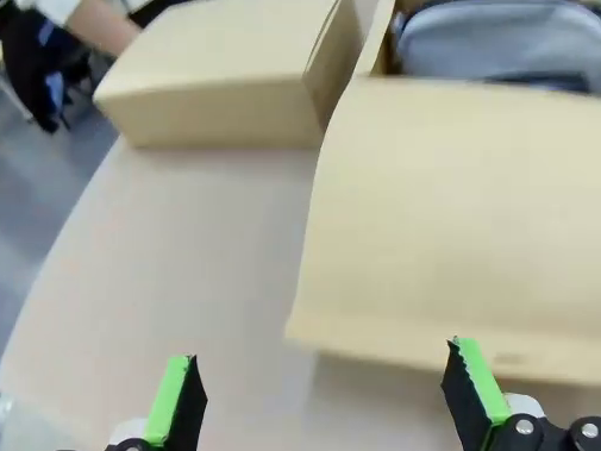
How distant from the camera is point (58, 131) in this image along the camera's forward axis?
83.40 inches

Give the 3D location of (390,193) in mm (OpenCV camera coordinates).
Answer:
(51, -18, 241)

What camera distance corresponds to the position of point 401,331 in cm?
19.9

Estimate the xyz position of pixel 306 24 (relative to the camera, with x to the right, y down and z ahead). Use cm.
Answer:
(0.5, -18.1, 36.1)

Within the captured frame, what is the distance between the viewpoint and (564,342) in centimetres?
16.9

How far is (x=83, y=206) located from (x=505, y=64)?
455 millimetres

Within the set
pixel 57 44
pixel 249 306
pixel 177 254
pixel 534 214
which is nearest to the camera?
pixel 534 214

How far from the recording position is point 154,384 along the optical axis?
305 mm

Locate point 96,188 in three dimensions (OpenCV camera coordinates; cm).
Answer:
(-23.3, -4.4, 45.6)

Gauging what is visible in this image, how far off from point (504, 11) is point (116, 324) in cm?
43.1

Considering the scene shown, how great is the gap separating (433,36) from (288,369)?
0.30 metres

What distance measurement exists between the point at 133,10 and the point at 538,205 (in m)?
0.72

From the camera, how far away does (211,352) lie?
0.31m

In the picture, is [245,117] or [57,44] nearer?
[245,117]

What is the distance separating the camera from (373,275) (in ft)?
0.72

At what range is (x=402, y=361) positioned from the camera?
19.1 cm

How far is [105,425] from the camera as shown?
295mm

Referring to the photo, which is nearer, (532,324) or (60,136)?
(532,324)

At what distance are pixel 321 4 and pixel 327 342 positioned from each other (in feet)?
1.05

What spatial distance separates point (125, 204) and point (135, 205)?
0.048ft

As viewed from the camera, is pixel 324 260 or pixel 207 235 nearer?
pixel 324 260

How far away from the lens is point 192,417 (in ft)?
0.40

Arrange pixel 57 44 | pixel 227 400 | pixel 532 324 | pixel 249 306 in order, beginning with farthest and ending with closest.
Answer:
1. pixel 57 44
2. pixel 249 306
3. pixel 227 400
4. pixel 532 324
